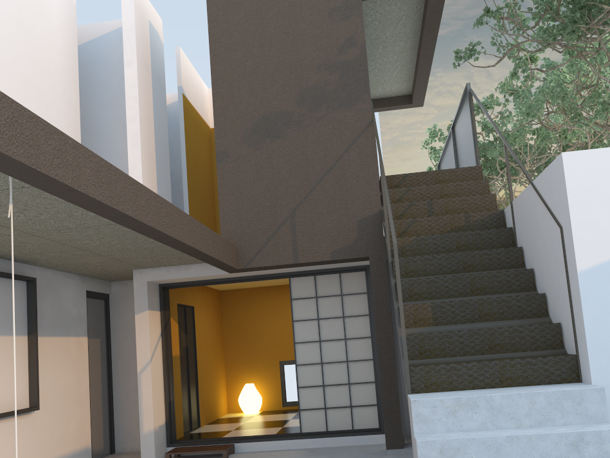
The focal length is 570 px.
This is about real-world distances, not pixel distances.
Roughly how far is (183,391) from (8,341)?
8.76 feet

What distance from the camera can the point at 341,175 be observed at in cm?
615

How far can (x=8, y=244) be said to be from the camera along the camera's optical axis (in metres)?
4.71

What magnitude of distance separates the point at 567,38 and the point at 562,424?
13.8 feet

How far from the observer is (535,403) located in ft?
11.0

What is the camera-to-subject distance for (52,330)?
5.95 meters

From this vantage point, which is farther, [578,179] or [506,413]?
[578,179]

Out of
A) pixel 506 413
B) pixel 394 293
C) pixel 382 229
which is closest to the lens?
pixel 506 413

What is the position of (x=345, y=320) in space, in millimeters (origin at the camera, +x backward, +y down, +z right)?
(-6623, 1080, 478)

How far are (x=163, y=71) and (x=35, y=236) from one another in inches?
164

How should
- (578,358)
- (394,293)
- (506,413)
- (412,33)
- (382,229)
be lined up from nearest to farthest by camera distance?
(506,413)
(578,358)
(394,293)
(382,229)
(412,33)

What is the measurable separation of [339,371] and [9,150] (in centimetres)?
487

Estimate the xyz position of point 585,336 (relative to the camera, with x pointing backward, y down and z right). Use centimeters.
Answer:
(-355, 68, 179)

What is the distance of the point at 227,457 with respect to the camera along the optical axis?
607 centimetres

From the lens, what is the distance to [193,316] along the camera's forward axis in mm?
8077

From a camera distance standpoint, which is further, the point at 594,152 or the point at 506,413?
the point at 594,152

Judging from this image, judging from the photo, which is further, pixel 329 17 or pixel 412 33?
pixel 412 33

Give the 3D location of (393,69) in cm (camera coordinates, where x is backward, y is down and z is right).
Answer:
(-893, -243, 136)

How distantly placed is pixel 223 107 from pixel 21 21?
7.30ft

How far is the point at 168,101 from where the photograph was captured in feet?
34.2

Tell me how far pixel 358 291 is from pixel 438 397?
3.26 metres

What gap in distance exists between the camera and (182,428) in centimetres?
707

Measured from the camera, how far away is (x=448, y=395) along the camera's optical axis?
353 centimetres
